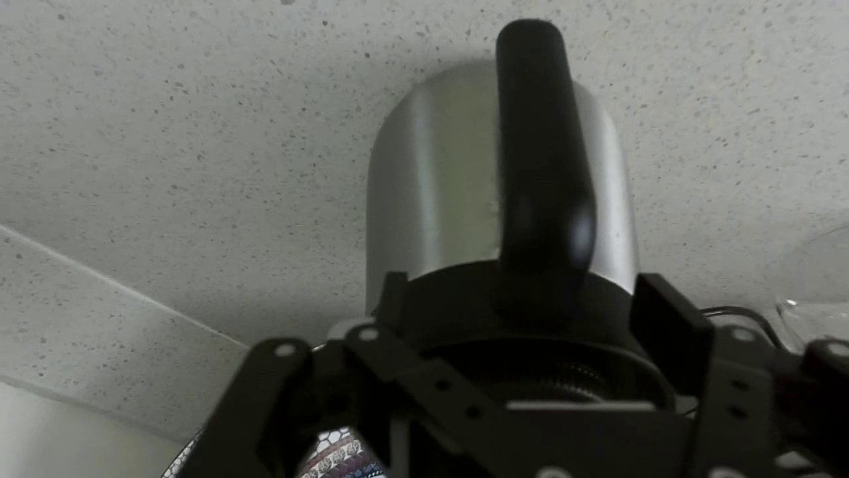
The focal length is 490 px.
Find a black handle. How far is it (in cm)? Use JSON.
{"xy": [546, 183], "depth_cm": 14.2}
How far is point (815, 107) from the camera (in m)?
0.282
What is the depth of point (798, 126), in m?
0.293
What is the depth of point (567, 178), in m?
0.143
